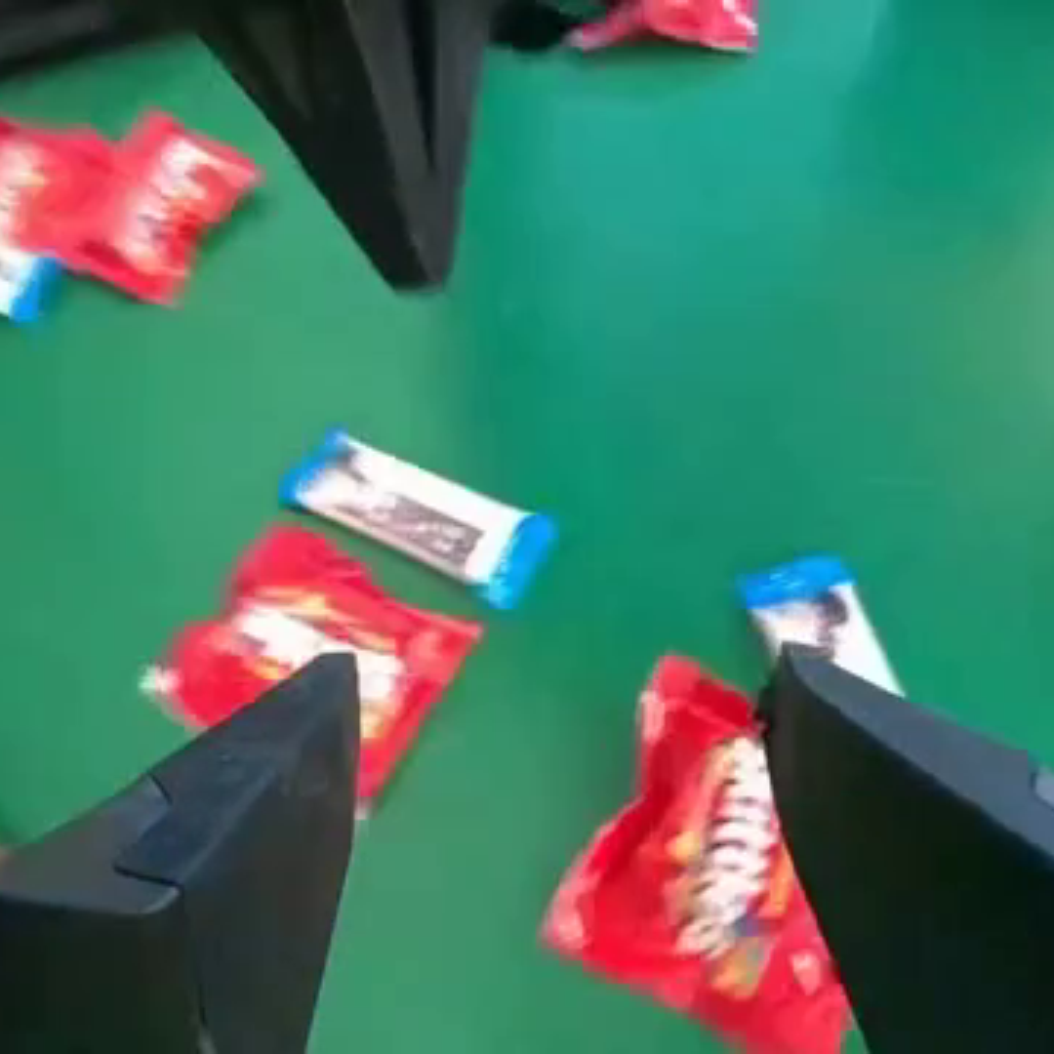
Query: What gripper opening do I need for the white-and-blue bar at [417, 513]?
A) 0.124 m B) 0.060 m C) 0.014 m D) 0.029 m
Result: D
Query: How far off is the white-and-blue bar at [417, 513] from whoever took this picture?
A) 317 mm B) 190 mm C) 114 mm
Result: A
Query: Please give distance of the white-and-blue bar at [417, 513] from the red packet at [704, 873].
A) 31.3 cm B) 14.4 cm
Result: B
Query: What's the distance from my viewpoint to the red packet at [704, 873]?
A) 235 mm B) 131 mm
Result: A
